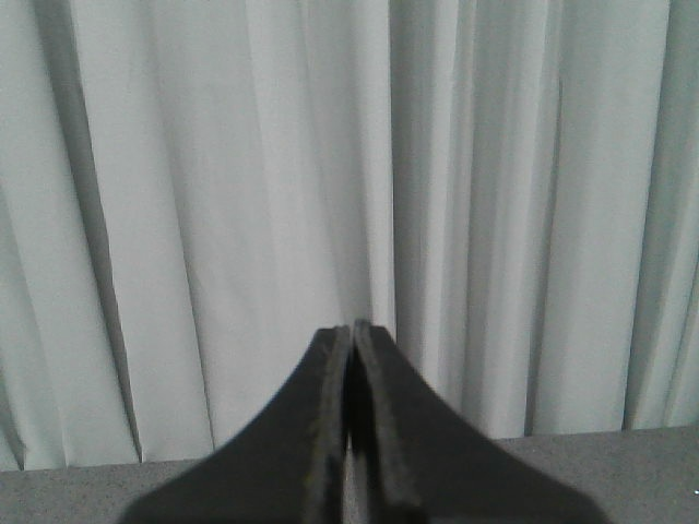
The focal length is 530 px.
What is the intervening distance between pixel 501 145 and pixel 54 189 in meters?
0.505

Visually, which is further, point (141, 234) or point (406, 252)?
point (406, 252)

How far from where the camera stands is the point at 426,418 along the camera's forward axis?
0.077 m

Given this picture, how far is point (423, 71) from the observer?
2.044ft

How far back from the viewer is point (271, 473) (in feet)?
0.204

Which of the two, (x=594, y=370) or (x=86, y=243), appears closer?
(x=86, y=243)

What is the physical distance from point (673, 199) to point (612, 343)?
0.196 m

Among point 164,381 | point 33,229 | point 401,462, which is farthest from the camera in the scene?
point 164,381

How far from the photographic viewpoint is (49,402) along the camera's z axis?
638 mm

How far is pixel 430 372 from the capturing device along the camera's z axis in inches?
27.47

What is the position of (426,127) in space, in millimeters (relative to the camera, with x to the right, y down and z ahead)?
(90, -131, 634)

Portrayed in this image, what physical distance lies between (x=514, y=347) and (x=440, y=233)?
0.181 m

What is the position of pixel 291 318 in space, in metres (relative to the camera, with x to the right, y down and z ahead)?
(-0.072, 0.097, 0.648)

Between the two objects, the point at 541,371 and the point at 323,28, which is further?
the point at 541,371

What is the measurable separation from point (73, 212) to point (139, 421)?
259 mm

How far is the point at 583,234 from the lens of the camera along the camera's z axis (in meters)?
0.680

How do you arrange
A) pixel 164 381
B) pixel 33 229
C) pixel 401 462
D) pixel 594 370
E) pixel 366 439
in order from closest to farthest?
pixel 401 462 → pixel 366 439 → pixel 33 229 → pixel 164 381 → pixel 594 370

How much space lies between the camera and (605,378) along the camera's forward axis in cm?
70.8

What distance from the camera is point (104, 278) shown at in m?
0.621

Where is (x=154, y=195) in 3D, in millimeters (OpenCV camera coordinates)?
(-212, -45, 583)

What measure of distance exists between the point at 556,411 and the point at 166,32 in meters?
0.682

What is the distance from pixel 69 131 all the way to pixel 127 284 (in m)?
0.181

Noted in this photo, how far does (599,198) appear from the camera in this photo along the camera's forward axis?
0.662m
